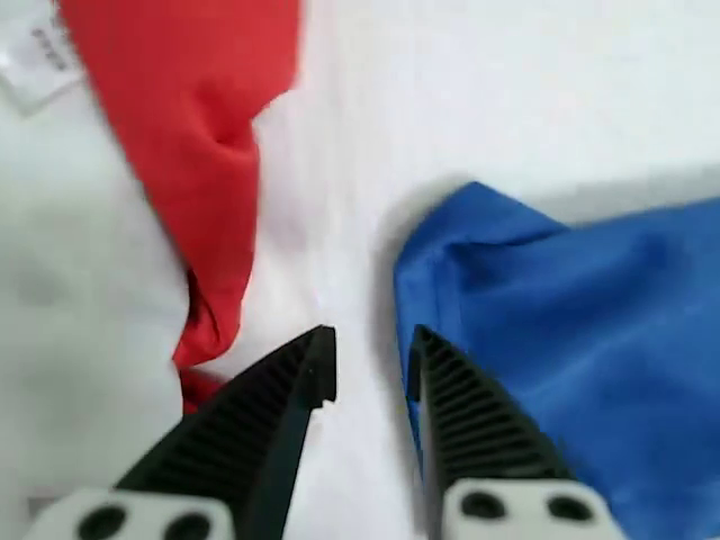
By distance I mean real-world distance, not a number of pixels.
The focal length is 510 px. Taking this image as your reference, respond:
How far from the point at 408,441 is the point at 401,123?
11.2cm

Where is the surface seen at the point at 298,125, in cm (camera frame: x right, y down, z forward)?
(-1.7, -4.0, 14.0)

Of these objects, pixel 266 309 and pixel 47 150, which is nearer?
pixel 47 150

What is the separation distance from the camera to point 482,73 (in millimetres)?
135

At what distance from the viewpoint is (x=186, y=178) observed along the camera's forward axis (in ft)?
0.355

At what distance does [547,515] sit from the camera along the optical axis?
7.2cm

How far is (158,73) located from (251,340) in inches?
3.60

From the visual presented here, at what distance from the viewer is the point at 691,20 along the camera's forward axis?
129mm

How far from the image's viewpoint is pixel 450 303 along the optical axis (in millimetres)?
161

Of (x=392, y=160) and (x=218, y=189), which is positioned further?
(x=392, y=160)

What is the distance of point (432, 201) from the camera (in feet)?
0.487

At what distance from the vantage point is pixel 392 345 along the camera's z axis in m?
0.168

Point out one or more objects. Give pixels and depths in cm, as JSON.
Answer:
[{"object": "white garment", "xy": [79, 293], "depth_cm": 10.9}, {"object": "red shirt", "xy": [192, 135], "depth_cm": 10.4}]

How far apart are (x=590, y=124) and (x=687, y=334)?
0.249 feet

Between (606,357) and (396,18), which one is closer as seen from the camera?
(396,18)

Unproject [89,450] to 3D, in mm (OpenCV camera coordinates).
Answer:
(-62, 42, 117)

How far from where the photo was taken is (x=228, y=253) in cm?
12.5

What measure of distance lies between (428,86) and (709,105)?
77 mm
